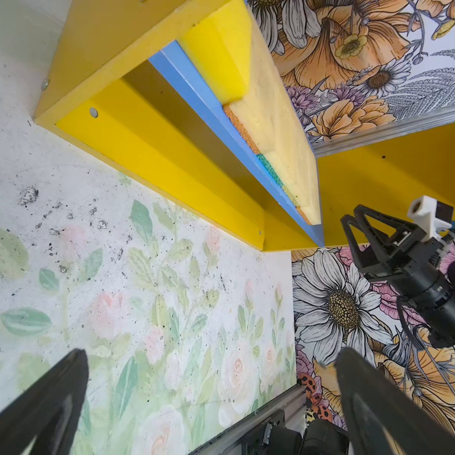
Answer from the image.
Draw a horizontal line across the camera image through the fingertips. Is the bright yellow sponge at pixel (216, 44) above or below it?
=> above
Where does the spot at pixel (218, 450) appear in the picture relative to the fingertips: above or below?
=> below
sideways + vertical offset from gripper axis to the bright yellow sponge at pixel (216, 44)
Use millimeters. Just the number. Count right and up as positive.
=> [4, 108]
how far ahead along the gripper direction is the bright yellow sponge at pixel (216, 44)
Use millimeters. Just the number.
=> 140
